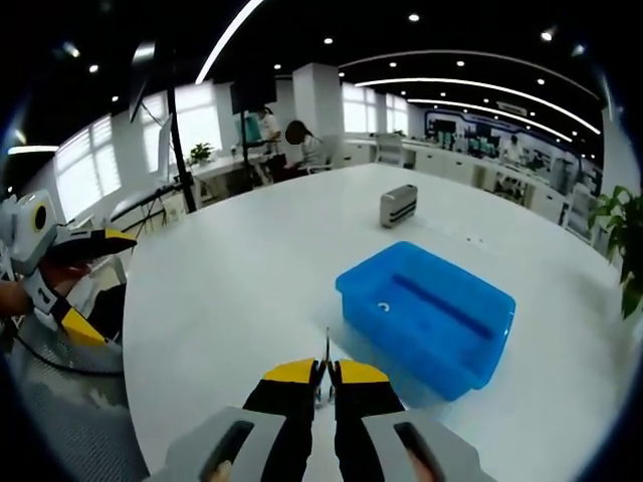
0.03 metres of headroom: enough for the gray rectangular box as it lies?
nope

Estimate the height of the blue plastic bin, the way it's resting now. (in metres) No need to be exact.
It stands 0.05 metres high.

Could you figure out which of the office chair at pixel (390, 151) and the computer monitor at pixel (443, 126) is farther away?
Farther: the computer monitor

